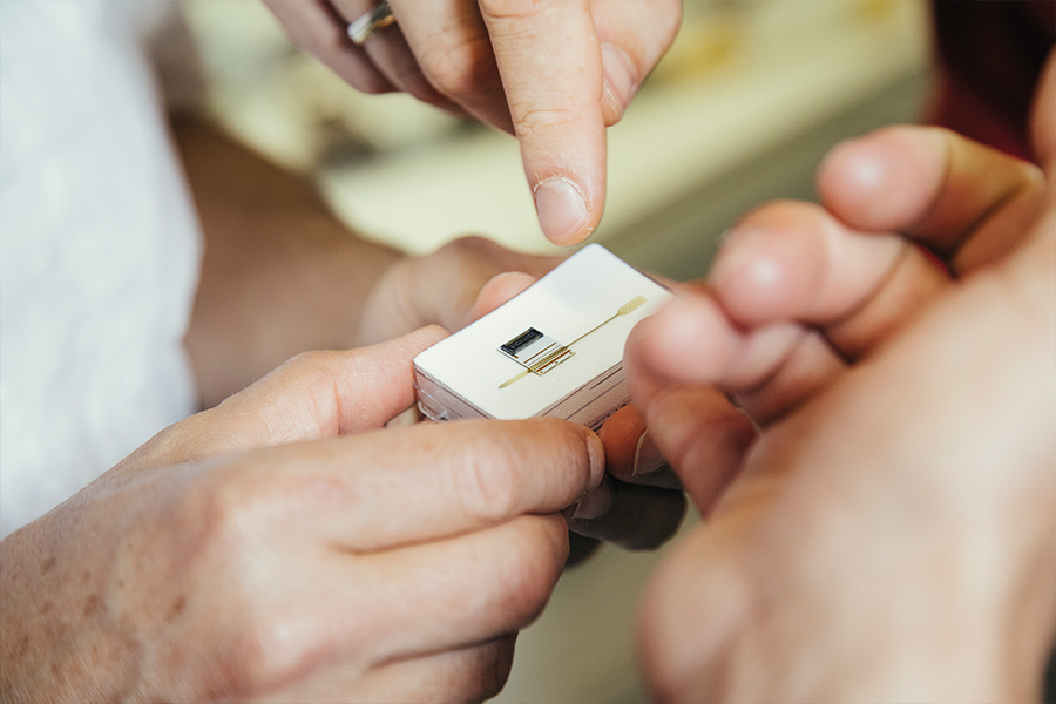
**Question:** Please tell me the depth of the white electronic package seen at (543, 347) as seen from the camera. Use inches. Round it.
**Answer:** about 9 in

